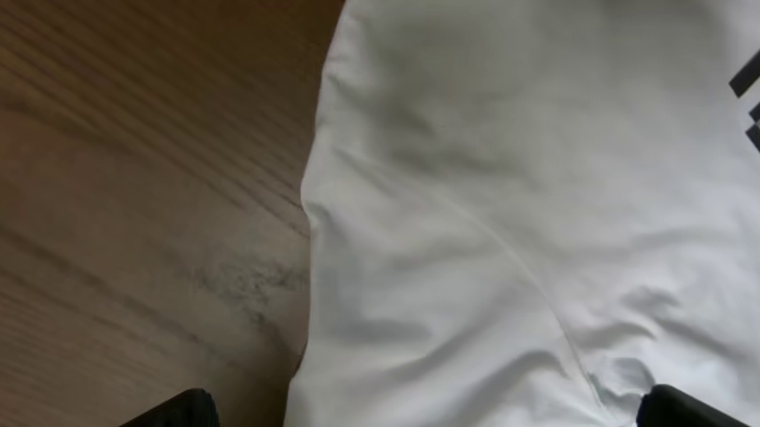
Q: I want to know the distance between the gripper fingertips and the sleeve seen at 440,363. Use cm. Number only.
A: 14.9
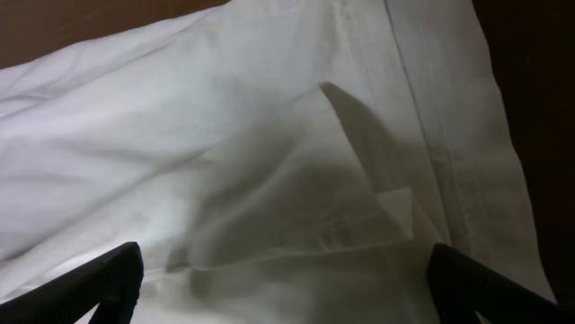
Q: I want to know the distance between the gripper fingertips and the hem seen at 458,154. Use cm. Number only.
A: 7.2
